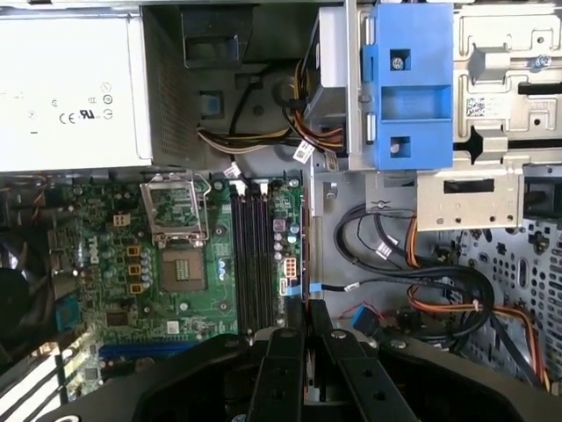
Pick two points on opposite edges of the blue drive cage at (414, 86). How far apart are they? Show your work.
Physical size ≈ 4.3 cm
Opposite edges: (367, 86), (452, 86)
Size in pixels = 452 − 367 = 85 px
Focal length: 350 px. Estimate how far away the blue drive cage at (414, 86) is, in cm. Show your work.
Depth = focal length × physical size / size in pixels = 350 × 4.3 / 85 = 17.7 cm
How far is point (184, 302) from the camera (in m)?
0.341
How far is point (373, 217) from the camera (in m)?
0.352
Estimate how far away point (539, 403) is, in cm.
7.8
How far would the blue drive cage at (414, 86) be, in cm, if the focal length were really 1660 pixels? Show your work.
Depth = focal length × physical size / size in pixels = 1660 × 4.3 / 85 = 84.0 cm
